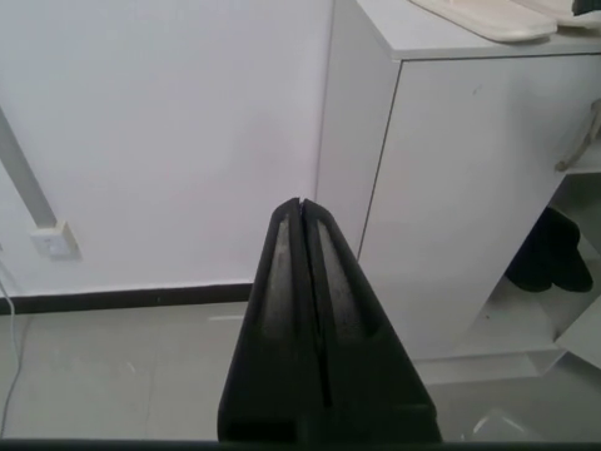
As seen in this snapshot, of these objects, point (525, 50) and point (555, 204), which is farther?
point (555, 204)

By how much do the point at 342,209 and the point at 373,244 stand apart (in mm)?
95

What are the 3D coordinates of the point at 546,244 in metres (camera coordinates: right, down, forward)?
(0.476, 0.038, 0.829)

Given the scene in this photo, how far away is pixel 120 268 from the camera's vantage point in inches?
39.03

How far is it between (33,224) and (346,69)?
2.428 feet

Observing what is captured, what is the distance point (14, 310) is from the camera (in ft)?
3.33

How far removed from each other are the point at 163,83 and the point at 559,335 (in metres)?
1.01

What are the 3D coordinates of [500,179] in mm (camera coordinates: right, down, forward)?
(272, -63, 583)

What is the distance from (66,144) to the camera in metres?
0.75

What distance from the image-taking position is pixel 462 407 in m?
1.05

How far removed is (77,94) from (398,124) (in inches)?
22.36

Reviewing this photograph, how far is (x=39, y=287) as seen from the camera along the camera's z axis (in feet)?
3.25

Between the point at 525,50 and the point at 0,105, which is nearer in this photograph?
the point at 525,50

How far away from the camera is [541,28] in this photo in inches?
17.73

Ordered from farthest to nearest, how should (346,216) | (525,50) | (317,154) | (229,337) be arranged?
(229,337), (317,154), (346,216), (525,50)

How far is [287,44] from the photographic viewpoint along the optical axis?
71.1 centimetres

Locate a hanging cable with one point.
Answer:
(13,321)

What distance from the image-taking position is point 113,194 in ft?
2.77
